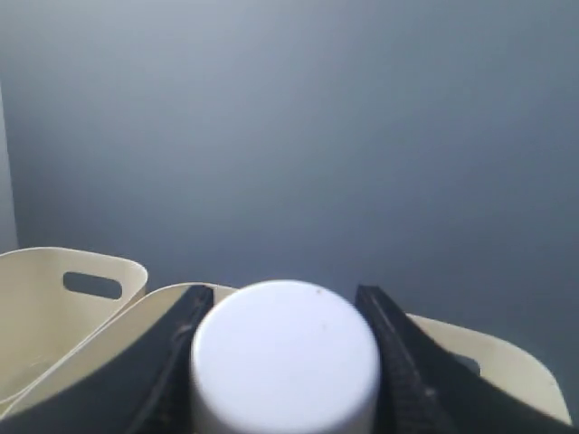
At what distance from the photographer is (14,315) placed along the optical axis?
1.690 feet

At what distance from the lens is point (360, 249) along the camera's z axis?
770mm

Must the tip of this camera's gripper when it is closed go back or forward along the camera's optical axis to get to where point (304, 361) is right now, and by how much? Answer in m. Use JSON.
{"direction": "back", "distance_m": 0.040}

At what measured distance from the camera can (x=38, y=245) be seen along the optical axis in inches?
38.80

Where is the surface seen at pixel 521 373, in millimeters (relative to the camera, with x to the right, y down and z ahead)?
(202, 152, 390)

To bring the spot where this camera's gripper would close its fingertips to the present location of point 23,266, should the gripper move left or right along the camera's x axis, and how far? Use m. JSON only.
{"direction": "left", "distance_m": 0.302}

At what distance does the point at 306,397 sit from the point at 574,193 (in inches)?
28.36

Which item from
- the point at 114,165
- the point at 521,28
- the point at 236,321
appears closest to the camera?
the point at 236,321

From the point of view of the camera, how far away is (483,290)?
73.0 cm

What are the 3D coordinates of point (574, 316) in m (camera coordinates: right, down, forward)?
(0.444, 0.183, 0.699)

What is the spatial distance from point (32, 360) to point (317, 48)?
0.574 m

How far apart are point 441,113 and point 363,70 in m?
0.135

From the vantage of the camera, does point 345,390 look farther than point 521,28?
No

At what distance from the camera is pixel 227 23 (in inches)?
28.34

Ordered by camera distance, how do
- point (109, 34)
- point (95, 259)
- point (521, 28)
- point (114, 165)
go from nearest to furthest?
point (95, 259) < point (521, 28) < point (109, 34) < point (114, 165)

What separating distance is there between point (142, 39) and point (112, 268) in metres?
0.434

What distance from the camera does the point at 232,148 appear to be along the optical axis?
2.562ft

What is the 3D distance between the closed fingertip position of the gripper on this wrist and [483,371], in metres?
0.379

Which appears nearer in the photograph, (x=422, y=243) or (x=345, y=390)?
(x=345, y=390)

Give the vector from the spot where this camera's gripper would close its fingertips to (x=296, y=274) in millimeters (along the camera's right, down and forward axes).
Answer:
(15, 108, 698)

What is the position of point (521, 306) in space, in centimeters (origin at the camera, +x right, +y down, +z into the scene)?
(37.2, 17.2, 71.9)

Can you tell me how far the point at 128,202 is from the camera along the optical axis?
0.878 metres

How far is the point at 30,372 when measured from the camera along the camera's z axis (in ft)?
1.729

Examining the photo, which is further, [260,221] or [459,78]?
[260,221]

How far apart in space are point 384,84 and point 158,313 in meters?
0.465

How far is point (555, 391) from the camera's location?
1.158ft

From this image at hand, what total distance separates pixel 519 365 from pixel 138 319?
34.7 centimetres
